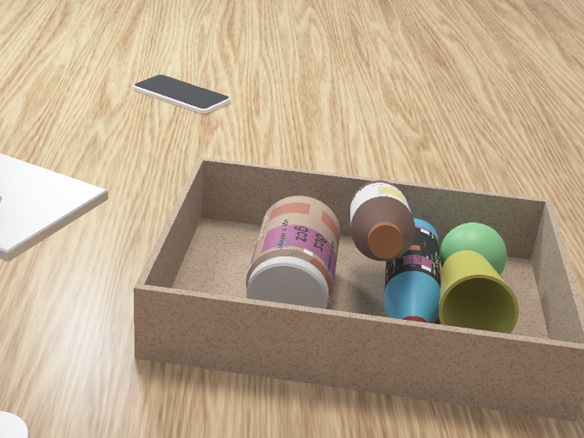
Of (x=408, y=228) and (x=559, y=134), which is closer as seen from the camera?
(x=408, y=228)

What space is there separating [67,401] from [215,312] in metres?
0.141

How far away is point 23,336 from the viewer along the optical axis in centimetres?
77.5

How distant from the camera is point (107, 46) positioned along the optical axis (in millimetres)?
1459

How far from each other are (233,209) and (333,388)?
0.287 metres

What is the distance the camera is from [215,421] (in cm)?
70.2

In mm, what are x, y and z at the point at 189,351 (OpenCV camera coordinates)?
(-89, 115, 750)

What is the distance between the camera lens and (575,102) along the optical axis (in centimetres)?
139.6

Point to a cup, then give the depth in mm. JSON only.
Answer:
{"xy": [475, 295], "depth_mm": 850}

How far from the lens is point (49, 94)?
126.2cm

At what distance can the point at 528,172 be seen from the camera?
1.156m

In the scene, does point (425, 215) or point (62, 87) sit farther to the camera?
point (62, 87)

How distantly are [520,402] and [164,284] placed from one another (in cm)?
33.5

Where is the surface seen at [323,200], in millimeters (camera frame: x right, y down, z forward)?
(35, -20, 950)

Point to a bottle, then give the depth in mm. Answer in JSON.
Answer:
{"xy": [381, 221], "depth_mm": 771}

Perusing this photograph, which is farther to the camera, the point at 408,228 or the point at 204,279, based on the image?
the point at 204,279

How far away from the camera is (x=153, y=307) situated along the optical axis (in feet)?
2.401

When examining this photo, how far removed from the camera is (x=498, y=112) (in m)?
1.333

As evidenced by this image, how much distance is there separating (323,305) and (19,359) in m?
0.271

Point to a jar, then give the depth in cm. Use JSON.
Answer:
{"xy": [295, 254], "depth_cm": 78.0}
